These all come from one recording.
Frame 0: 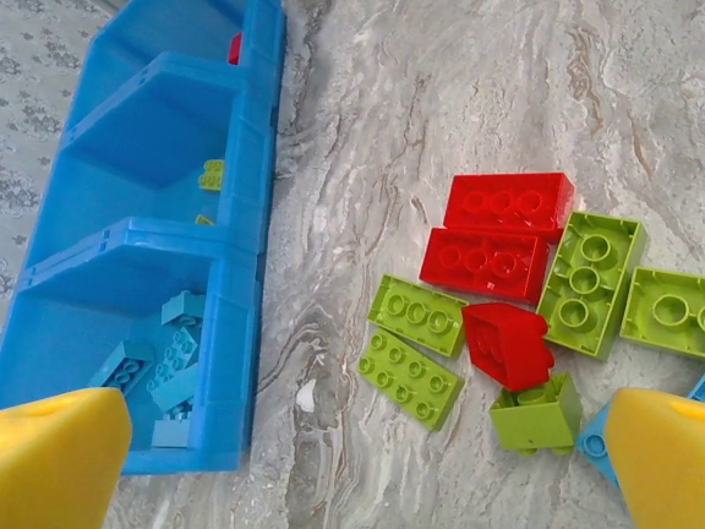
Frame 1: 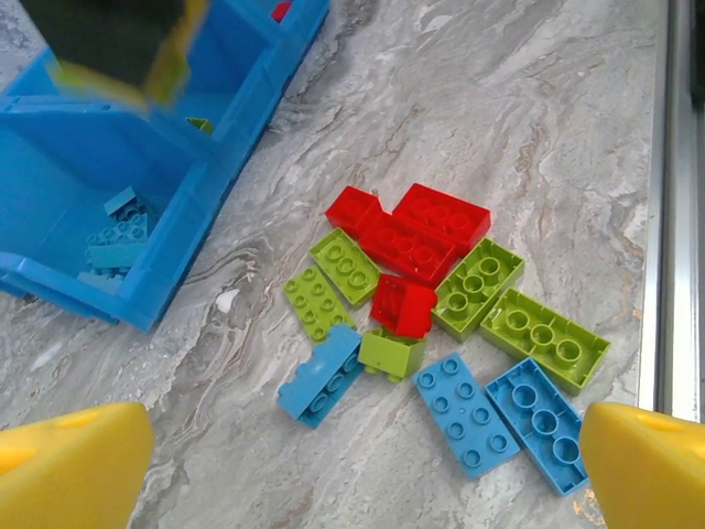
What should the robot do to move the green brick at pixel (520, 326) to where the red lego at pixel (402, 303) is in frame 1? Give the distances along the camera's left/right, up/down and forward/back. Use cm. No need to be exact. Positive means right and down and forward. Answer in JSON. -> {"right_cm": -7, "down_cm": -1, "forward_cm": 0}
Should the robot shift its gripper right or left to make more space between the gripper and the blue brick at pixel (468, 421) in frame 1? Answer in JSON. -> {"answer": "left"}
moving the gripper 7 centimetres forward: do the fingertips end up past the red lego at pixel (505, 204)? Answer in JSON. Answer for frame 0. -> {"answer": false}
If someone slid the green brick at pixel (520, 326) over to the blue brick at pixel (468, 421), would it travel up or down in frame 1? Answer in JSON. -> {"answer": "down"}
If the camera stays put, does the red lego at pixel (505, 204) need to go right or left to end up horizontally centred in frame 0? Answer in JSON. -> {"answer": "left"}
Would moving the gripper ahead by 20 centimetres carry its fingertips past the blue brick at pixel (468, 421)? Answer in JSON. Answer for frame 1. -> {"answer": true}
